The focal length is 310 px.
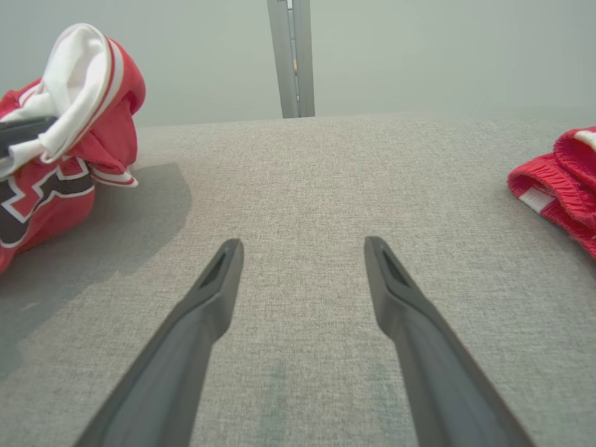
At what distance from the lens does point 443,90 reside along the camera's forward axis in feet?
2.074

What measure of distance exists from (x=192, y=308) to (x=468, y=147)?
297 millimetres

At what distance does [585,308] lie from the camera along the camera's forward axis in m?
0.161

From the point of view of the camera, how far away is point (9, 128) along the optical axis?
0.138 metres

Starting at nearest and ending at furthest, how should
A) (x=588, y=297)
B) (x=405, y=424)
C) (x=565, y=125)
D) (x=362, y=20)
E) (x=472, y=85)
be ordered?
(x=405, y=424) → (x=588, y=297) → (x=565, y=125) → (x=362, y=20) → (x=472, y=85)

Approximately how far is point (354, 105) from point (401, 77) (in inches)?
4.14

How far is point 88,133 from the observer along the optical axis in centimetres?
16.7

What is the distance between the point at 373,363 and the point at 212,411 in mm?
79

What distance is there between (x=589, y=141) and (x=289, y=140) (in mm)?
240

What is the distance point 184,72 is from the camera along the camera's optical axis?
2.087 ft

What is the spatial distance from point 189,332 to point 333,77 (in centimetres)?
65.6

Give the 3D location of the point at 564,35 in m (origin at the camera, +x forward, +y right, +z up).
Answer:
(0.552, 0.498, 0.353)

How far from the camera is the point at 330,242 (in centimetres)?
20.6

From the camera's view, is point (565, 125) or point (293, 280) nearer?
point (293, 280)

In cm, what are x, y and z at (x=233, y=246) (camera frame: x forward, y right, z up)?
(10.4, -2.2, -0.8)

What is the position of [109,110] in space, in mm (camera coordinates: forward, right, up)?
(177, -111, 67)

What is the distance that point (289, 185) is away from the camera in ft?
0.847

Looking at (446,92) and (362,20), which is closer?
(362,20)

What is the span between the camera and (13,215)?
0.513ft

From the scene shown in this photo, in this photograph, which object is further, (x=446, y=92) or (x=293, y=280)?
(x=446, y=92)

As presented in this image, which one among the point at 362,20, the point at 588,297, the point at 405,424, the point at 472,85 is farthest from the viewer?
the point at 472,85

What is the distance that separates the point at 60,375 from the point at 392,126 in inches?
13.84

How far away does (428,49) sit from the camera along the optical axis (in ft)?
1.921
